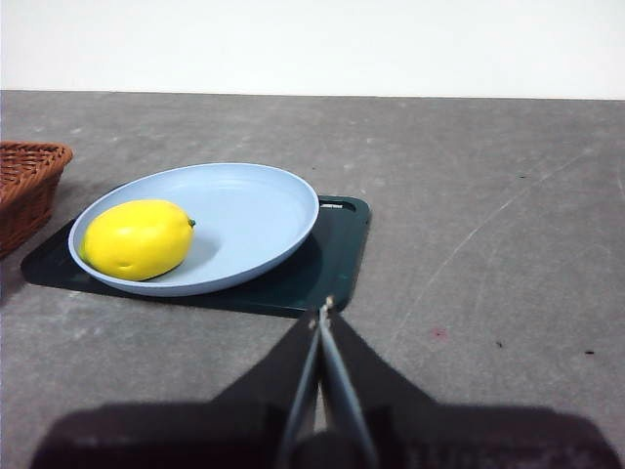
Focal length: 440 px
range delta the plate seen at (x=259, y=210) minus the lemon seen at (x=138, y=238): 99 millimeters
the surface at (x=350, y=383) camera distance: 86 millimeters
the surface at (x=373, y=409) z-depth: 71 millimeters
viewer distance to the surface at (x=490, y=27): 650 millimeters
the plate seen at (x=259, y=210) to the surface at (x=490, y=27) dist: 485 millimeters
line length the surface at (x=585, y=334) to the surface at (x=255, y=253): 236 millimeters
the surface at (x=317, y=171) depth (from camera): 499 millimeters
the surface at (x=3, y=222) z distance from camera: 346 millimeters
